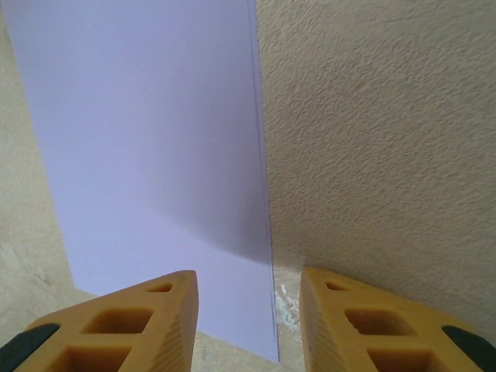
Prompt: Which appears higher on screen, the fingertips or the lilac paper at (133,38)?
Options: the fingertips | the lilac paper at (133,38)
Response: the lilac paper at (133,38)

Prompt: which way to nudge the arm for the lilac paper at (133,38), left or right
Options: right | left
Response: left

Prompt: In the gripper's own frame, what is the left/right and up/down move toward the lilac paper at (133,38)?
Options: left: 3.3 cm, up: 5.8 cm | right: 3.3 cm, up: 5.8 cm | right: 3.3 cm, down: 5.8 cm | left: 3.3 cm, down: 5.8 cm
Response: left: 3.3 cm, up: 5.8 cm

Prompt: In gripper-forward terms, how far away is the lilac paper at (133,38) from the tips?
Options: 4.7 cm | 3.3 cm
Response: 3.3 cm

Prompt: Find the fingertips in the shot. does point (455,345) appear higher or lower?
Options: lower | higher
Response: lower

